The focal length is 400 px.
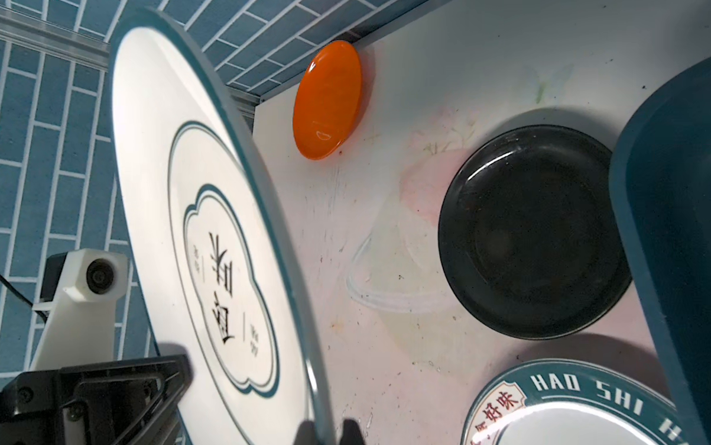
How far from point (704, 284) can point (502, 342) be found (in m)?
0.138

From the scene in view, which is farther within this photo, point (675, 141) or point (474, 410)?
point (474, 410)

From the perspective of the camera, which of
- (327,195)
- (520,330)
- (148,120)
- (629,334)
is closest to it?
(148,120)

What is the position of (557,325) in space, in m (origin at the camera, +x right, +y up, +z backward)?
(0.139, -0.066, -0.293)

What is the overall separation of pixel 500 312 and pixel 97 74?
26.81 inches

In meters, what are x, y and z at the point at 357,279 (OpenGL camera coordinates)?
(0.001, -0.063, -0.473)

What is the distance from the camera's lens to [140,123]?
0.156 meters

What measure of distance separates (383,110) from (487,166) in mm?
169

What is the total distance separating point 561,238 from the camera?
304 mm

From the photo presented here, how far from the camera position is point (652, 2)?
28.7 cm

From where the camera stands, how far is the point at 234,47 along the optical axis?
23.61 inches

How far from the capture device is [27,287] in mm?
556

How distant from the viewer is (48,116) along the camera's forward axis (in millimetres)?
574

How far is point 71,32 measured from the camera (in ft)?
1.877

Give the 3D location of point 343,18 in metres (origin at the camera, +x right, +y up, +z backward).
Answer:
(-0.016, 0.248, -0.514)

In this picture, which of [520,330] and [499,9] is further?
[499,9]

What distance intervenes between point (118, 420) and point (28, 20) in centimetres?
61.9

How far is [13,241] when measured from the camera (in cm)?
54.4

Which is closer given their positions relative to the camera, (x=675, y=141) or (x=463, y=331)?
(x=675, y=141)

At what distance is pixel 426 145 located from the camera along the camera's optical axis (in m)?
0.420

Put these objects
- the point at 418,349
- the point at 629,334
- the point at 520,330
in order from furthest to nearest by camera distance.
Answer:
the point at 418,349
the point at 520,330
the point at 629,334

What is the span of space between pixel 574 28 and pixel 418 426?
348 mm

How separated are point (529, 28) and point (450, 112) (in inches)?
3.64
